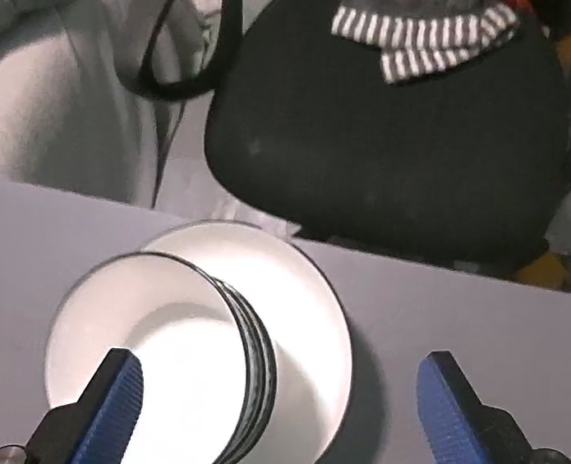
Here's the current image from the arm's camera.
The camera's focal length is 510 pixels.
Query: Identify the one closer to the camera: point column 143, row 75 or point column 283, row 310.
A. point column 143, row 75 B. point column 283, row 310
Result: B. point column 283, row 310
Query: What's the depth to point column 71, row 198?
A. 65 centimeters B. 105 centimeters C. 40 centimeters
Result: C. 40 centimeters
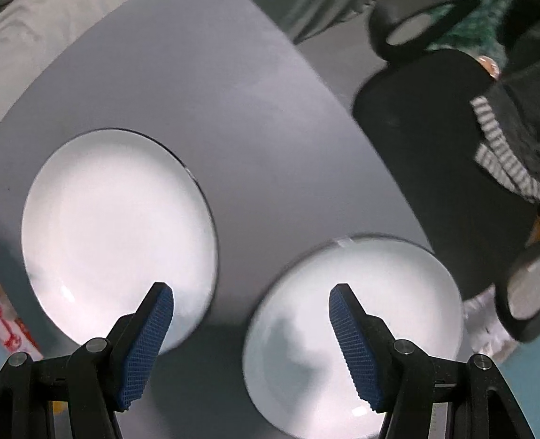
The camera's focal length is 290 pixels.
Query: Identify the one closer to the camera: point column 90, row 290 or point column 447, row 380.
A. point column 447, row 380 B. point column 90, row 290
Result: A. point column 447, row 380
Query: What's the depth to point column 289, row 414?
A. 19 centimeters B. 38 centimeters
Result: A. 19 centimeters
